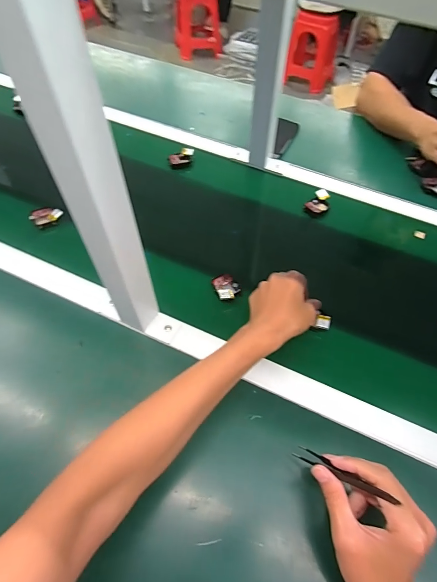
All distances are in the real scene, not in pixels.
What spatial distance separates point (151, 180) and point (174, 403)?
527mm

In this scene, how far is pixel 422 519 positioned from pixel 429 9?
381 millimetres

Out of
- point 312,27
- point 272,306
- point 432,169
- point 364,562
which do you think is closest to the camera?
point 364,562

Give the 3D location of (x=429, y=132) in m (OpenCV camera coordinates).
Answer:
(0.430, -0.319, 0.679)

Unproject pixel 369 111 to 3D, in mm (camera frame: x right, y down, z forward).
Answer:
(362, -423, 811)

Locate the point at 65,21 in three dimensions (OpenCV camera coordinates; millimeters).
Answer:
(-92, -162, 225)

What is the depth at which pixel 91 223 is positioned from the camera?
0.323 m

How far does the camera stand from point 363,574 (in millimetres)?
257

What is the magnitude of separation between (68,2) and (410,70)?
0.914m

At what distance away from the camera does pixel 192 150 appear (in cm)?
72.1

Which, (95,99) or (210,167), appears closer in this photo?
(95,99)

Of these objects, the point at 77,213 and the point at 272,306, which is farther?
the point at 272,306

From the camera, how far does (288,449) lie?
388 mm

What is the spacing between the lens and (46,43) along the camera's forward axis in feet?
0.717

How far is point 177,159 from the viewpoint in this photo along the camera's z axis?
2.340 feet

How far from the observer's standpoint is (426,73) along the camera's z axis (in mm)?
840

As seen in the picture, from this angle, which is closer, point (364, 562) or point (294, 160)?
point (364, 562)

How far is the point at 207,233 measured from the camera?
824 millimetres

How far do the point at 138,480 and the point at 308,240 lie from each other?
76.4cm

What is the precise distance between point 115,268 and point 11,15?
8.20 inches

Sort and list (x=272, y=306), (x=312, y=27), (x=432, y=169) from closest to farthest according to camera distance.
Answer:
(x=272, y=306)
(x=432, y=169)
(x=312, y=27)

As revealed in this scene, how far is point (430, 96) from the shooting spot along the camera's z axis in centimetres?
86.4

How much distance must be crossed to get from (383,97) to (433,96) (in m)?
0.197
